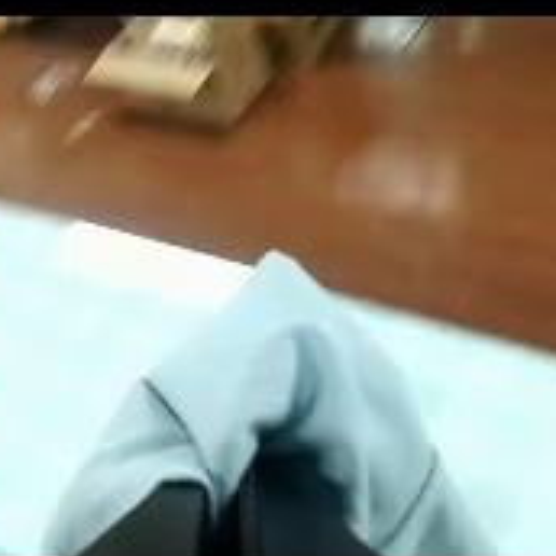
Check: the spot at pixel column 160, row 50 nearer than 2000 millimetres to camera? Yes
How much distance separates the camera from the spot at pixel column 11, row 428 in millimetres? 690
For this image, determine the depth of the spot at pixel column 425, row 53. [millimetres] 988
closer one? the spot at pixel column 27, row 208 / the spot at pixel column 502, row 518 spot at pixel column 502, row 518
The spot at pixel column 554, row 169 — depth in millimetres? 813
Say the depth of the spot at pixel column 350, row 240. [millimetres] 792
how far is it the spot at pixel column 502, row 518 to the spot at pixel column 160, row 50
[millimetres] 710
